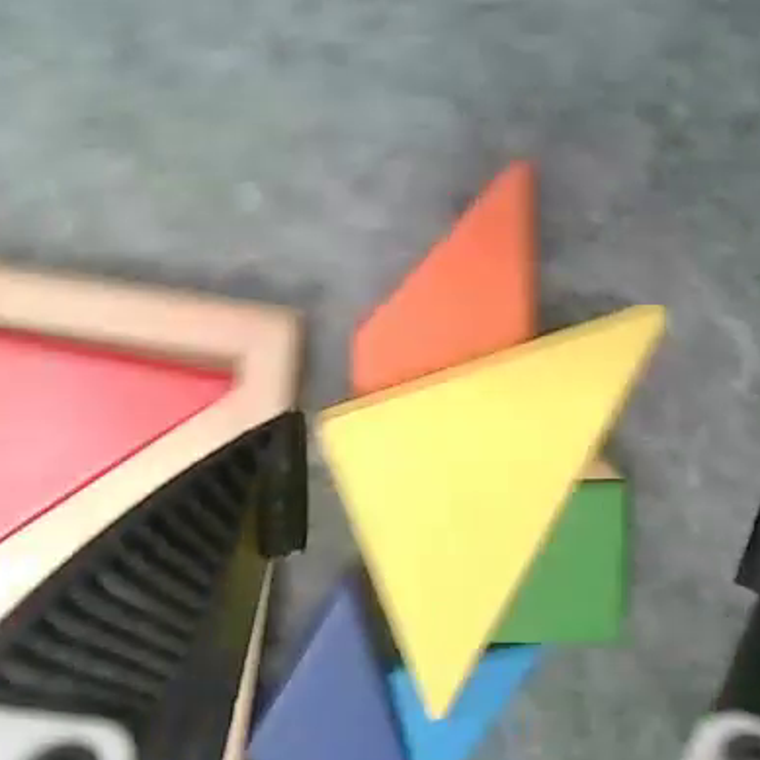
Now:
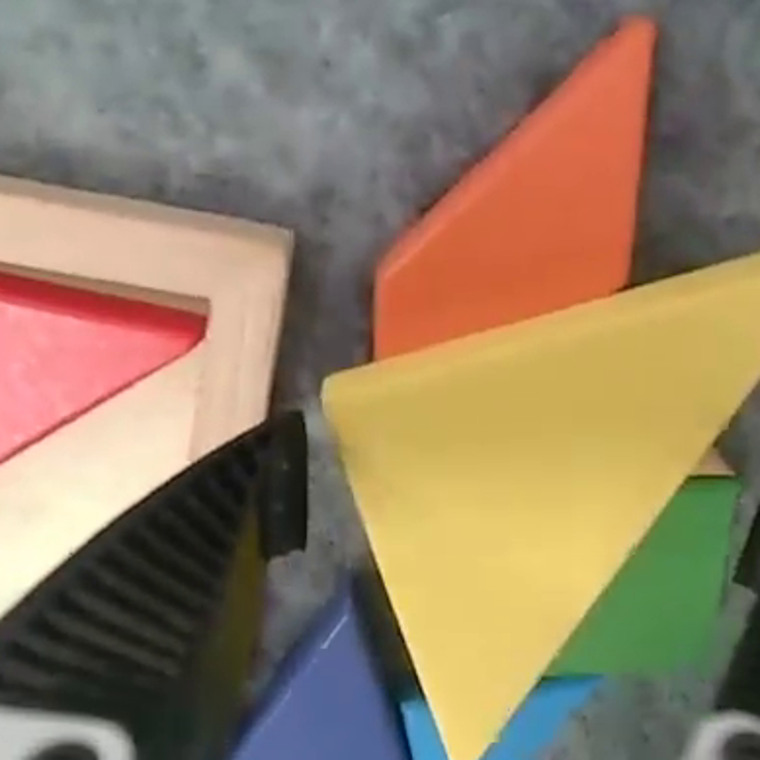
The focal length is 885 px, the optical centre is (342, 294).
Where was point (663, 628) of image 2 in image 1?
[579, 602]
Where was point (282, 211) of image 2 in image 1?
[290, 298]
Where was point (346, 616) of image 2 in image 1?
[341, 604]
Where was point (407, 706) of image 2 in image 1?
[393, 677]
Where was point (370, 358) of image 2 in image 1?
[352, 397]
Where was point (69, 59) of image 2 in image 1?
[138, 198]
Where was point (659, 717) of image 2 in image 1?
[590, 689]
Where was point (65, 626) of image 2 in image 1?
on the gripper
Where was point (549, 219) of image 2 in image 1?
[468, 294]
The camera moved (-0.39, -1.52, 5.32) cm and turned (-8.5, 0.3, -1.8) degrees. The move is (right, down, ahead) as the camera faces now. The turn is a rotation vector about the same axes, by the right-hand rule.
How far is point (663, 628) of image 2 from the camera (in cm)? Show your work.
Same point in image 1: (579, 602)
Lens distortion: small
Corrected for the turn = (579, 602) rotated by (8.5, -0.3, 1.8) degrees = (557, 468)
Shift in y = 468 - 628 = -160 px
Pixels from centre = 468 - 294 = 174 px
Depth = (focal length * move down - pixels from centre * move ahead) / shift = (885 * (-1.52) - 174 * 5.32) / (-160) = (-1345.2 - 925.68) / (-160) = -2270.88 / (-160) = 14.2 cm
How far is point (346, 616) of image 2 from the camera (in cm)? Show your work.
Same point in image 1: (341, 604)
Lens distortion: small
Corrected for the turn = (341, 604) rotated by (8.5, -0.3, 1.8) degrees = (329, 463)
Shift in y = 463 - 616 = -153 px
Pixels from centre = 463 - 294 = 169 px
Depth = (focal length * move down - pixels from centre * move ahead) / shift = (885 * (-1.52) - 169 * 5.32) / (-153) = (-1345.2 - 899.08) / (-153) = -2244.28 / (-153) = 14.7 cm
